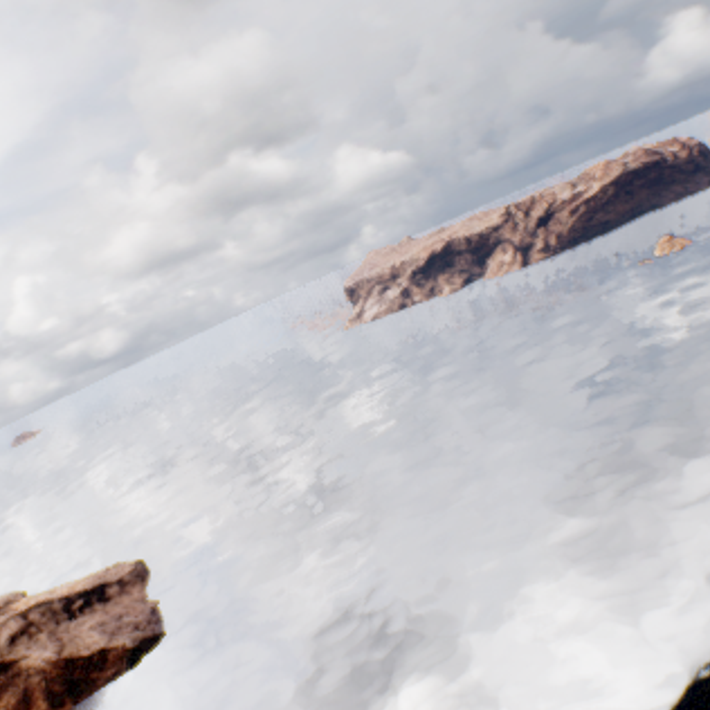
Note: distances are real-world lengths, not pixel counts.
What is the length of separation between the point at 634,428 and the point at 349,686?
36.5 meters

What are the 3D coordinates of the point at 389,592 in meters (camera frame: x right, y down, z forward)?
(2.52, 19.26, 59.19)

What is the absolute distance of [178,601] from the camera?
7422 cm

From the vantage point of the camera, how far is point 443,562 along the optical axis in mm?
60078

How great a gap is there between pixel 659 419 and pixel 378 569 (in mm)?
29512

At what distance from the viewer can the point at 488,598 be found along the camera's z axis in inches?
2084

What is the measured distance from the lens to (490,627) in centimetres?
4961

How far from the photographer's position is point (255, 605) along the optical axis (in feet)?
218

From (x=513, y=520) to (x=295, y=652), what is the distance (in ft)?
68.8

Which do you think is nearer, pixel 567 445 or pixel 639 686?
pixel 639 686

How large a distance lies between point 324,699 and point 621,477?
30.0 metres

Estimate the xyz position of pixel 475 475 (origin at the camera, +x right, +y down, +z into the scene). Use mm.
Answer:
(11710, 12201, 73961)

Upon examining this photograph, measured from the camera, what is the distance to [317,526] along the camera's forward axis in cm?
7774

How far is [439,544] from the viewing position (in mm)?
63321

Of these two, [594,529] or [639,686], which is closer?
[639,686]

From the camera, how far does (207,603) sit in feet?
232

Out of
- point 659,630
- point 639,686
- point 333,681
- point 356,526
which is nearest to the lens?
point 639,686

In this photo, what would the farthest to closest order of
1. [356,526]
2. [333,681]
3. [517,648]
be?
[356,526]
[333,681]
[517,648]

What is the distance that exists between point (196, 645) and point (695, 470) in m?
44.0

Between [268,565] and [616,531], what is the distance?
115ft

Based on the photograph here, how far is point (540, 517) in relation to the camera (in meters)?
60.8

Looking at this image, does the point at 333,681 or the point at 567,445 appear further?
the point at 567,445

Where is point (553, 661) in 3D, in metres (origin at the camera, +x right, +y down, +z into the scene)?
(11.52, 18.21, 44.27)
